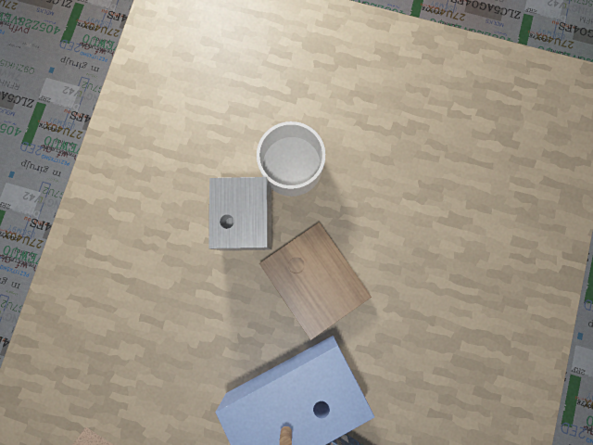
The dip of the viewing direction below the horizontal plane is 83°.
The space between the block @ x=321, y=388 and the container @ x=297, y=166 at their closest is 21.2 cm.
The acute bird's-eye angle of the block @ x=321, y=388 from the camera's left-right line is 28°.
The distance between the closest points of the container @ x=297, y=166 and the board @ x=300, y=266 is 5.0 cm.
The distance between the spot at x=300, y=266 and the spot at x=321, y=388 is 16.2 cm.
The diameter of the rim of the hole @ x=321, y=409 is 2.1 cm.
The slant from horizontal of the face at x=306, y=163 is 0°.
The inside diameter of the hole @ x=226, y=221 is 1.9 cm.
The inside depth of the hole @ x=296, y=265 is 0.4 cm.
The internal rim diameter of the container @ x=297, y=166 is 8.7 cm.
